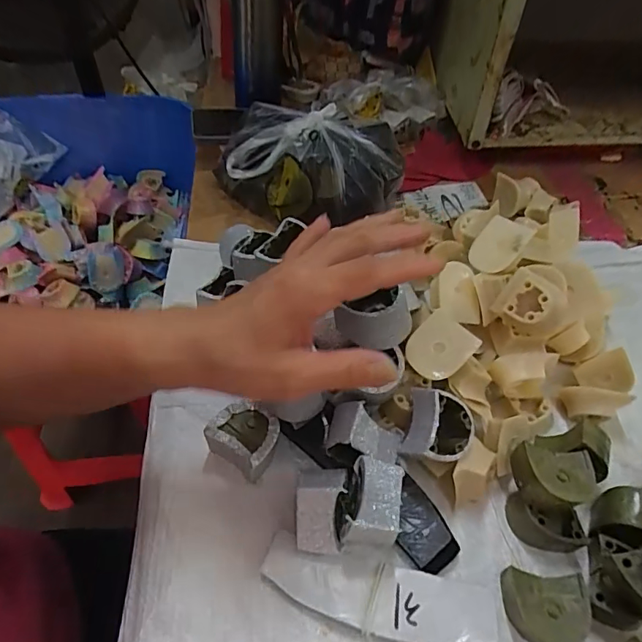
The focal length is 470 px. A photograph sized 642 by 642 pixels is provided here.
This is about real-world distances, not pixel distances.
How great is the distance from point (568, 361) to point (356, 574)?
25.5cm

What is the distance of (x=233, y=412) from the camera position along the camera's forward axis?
35.1cm

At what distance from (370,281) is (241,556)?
8.14 inches

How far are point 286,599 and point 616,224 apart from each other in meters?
0.53

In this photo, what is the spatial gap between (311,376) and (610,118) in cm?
61.9

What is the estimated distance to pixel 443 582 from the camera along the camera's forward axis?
30.4cm

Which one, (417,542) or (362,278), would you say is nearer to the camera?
(362,278)

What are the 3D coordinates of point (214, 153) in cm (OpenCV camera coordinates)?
(-13.2, -20.8, 58.3)

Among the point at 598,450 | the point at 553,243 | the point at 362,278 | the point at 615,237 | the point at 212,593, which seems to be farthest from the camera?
the point at 615,237

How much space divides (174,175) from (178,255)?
412 millimetres

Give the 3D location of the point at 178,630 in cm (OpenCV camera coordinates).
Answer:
(-8.7, 18.8, 28.4)

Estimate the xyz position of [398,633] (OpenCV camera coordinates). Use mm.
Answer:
(47, 190, 284)

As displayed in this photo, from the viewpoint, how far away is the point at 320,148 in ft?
1.58

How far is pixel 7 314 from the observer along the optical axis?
28.3cm

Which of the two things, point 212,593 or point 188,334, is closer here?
point 188,334

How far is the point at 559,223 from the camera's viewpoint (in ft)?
1.46

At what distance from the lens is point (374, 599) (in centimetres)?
29.5

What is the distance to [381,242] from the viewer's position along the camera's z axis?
0.27m

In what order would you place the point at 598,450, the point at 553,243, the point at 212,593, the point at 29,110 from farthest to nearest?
the point at 29,110
the point at 553,243
the point at 598,450
the point at 212,593

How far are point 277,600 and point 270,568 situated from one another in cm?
1.9

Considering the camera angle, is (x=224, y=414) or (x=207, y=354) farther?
(x=224, y=414)

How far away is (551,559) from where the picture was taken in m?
0.33

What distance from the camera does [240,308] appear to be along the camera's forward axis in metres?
0.25
